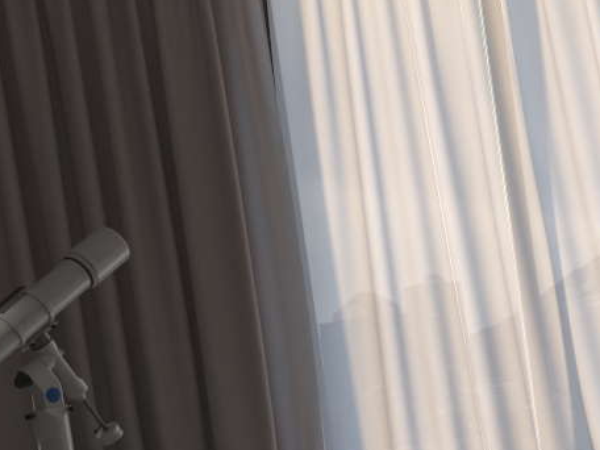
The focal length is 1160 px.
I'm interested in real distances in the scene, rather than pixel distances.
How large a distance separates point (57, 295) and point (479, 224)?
4.77 ft

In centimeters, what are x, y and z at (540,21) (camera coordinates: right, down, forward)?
(85, -73, 410)

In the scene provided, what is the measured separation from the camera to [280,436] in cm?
395

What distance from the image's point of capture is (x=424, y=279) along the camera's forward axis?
4.06m

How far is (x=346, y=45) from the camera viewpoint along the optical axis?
411 centimetres

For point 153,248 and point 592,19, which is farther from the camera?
point 592,19

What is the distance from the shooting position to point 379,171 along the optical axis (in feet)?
13.3

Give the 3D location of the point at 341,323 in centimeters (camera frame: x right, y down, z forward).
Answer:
(14, 34, 403)

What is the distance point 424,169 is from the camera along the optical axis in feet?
13.2

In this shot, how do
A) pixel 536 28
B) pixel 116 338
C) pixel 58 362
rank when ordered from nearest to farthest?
pixel 58 362 < pixel 116 338 < pixel 536 28

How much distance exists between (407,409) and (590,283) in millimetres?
797

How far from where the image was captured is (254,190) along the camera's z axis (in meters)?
3.96

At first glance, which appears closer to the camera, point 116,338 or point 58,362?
point 58,362

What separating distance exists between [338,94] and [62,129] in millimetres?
886

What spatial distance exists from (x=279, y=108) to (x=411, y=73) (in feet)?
1.52

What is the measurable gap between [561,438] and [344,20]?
1.67 meters

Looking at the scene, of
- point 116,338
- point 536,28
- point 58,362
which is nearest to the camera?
point 58,362

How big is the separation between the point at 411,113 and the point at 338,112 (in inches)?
9.7

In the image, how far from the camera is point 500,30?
13.4 ft

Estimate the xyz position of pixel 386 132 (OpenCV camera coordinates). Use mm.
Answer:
(296, -320, 4043)

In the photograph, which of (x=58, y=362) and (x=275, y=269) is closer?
(x=58, y=362)

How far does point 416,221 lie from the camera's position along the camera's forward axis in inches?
160

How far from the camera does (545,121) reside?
412 centimetres
